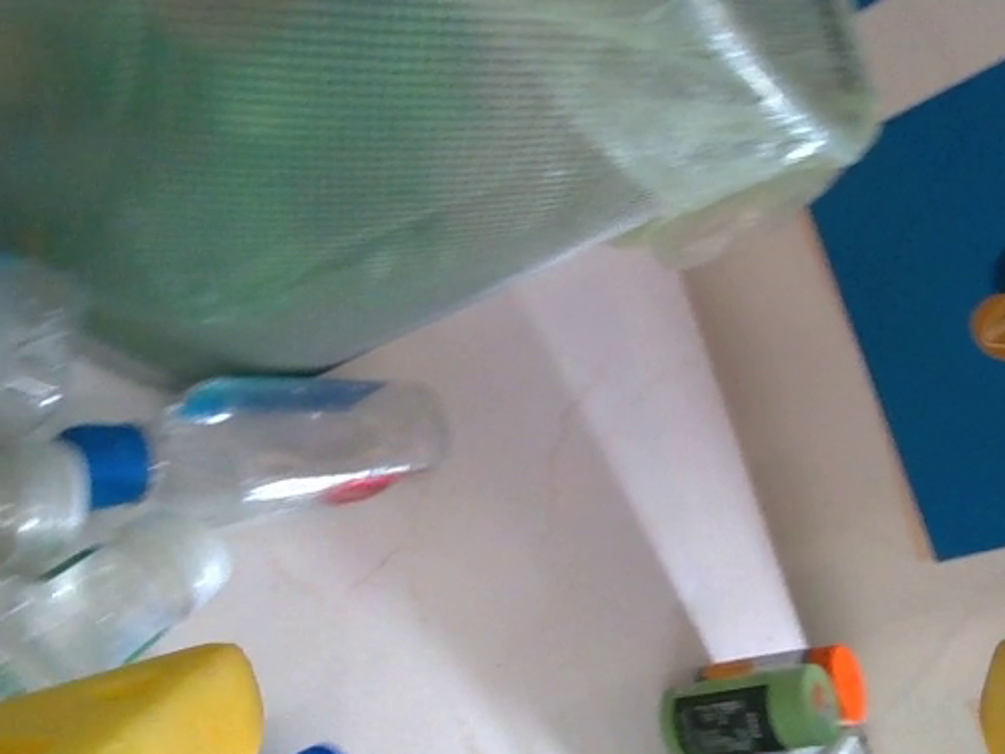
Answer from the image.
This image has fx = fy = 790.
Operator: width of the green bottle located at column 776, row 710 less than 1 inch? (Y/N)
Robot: N
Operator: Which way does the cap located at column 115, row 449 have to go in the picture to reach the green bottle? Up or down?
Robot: down
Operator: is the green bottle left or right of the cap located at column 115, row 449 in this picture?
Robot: right
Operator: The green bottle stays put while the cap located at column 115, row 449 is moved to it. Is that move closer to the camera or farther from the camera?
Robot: farther
